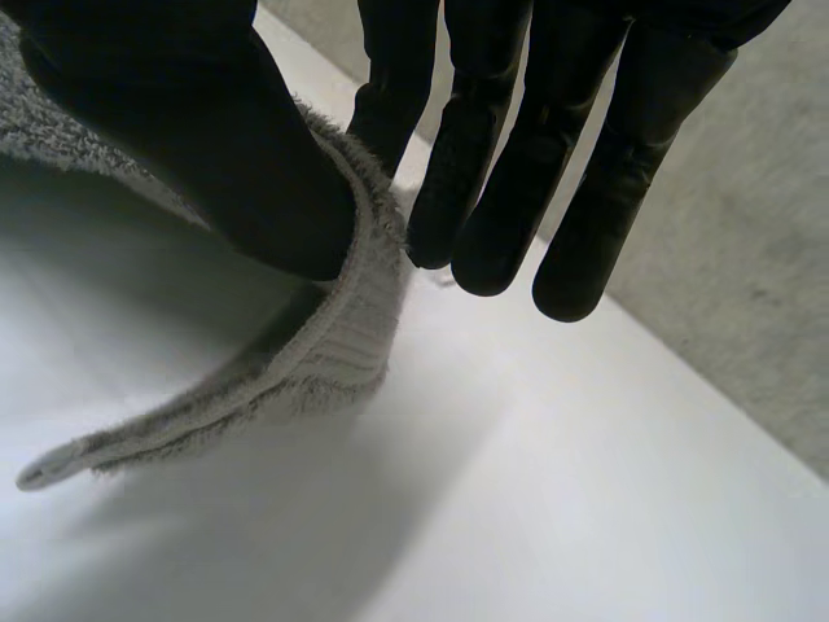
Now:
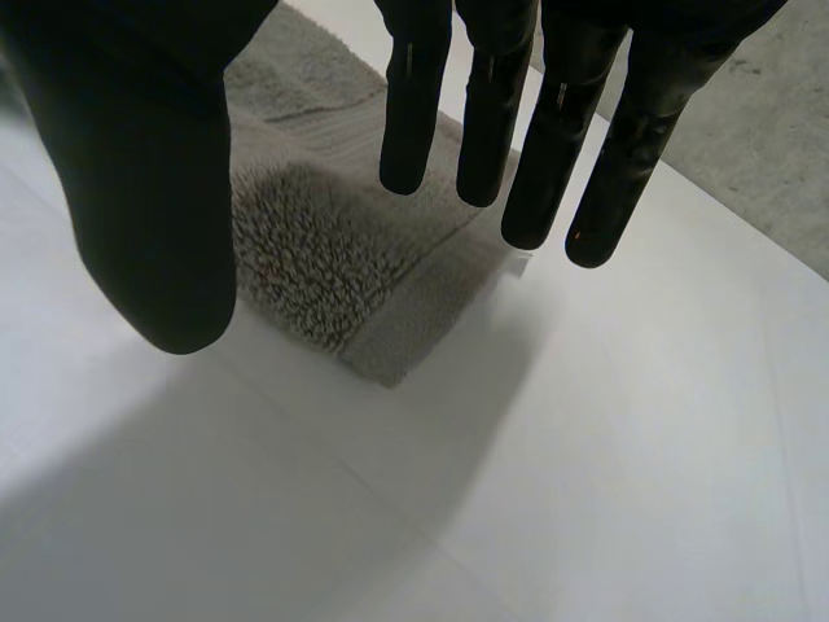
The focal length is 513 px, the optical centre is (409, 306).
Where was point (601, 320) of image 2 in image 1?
[642, 556]
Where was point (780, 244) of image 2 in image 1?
[801, 459]
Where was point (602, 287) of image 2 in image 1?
[641, 516]
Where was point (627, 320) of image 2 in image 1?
[666, 556]
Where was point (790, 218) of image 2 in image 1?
[811, 436]
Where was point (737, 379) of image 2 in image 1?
out of view
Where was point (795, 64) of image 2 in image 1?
[812, 303]
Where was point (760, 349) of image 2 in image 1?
[795, 591]
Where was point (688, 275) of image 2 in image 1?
[719, 499]
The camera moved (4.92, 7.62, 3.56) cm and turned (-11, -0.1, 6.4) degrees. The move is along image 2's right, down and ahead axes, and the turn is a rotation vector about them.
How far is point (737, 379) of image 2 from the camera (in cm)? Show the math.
In image 1: out of view, so can't triangulate
Estimated depth ~ 36.2 cm
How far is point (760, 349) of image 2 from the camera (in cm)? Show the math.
In image 1: (795, 591)
Lens distortion: small
With the camera's turn undone = (795, 591) rotated by (11, 0.1, -6.4) degrees = (790, 434)
Shift in y = 434 - 349 = 85 px
Pixels from centre = 434 - 306 = 128 px
Depth = (focal length * move down - pixels from centre * move ahead) / shift = (513 * 7.62 - 128 * 3.56) / 85 = (3909.06 - 455.68) / 85 = 3453.38 / 85 = 40.6 cm
